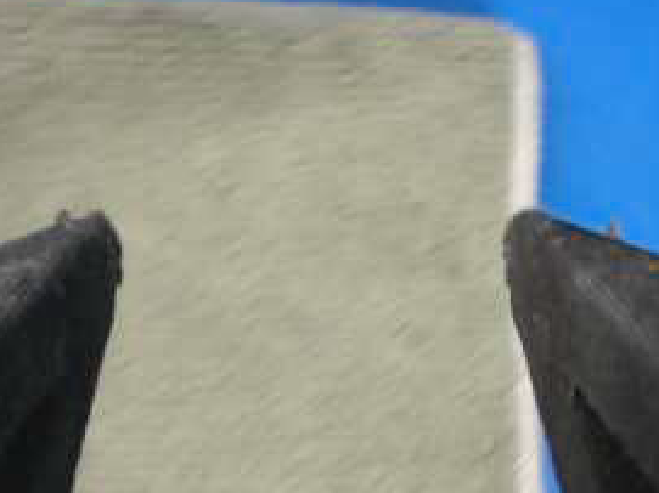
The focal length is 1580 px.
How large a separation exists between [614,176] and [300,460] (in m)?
0.087

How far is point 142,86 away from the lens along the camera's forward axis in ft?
0.918

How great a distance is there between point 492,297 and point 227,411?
0.055 metres

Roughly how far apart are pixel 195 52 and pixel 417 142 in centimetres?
4.5

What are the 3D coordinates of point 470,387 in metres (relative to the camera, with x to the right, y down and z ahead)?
(0.026, 0.026, 0.292)

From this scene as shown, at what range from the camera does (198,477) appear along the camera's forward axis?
0.274 meters

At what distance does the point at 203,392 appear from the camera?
276 mm

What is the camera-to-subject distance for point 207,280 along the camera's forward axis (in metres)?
0.279

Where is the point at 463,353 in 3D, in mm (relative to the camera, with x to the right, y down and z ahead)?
(25, 20, 293)

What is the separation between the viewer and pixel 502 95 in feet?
0.998

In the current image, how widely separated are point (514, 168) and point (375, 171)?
0.095 ft

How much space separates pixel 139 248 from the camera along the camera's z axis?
0.275m

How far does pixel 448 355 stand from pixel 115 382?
62mm

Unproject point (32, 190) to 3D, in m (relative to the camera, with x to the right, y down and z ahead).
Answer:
(-0.051, -0.010, 0.271)

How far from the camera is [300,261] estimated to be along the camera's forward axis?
0.285 metres

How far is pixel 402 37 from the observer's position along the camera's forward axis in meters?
0.299

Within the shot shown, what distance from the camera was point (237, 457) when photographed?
0.277 meters
